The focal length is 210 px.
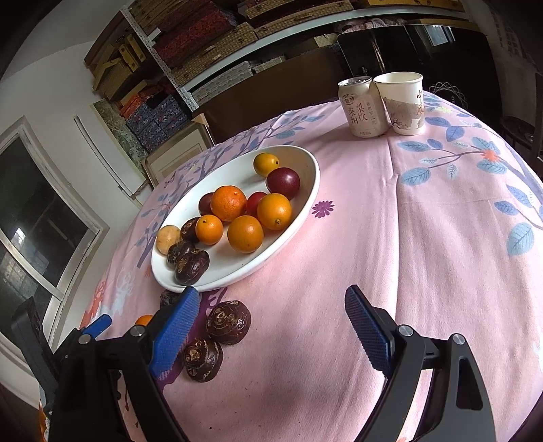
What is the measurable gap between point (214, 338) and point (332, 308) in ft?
0.33

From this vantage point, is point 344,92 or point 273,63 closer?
point 344,92

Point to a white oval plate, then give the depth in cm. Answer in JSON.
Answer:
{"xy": [283, 238], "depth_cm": 17.0}

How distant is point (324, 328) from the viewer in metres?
0.14

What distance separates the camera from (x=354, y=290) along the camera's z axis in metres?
0.10

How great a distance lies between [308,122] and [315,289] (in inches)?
14.61

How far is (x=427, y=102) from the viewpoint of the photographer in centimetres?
24.7

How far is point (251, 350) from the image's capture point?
15.3cm

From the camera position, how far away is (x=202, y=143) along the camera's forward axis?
3.752ft

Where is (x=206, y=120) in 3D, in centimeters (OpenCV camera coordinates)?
(-39.5, -66.0, 107.7)

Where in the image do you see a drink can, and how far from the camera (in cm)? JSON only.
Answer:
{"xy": [361, 107], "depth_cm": 23.6}

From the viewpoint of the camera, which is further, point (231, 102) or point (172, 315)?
point (231, 102)

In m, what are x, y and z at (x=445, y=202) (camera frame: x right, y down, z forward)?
(0.159, -0.027, 0.143)

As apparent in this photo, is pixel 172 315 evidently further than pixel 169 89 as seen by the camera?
No

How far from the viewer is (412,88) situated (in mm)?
170

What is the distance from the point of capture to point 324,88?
860mm

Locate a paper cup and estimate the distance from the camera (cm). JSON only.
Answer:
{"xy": [401, 102], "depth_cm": 19.3}

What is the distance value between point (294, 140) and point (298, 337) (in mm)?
340

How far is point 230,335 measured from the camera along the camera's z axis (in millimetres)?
153

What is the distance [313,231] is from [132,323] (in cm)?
29.5

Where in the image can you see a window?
[31, 217]
